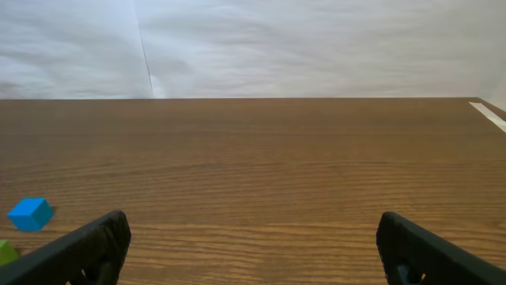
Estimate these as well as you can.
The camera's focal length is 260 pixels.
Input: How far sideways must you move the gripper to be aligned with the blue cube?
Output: 26 centimeters to the left
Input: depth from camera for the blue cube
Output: about 29 centimeters
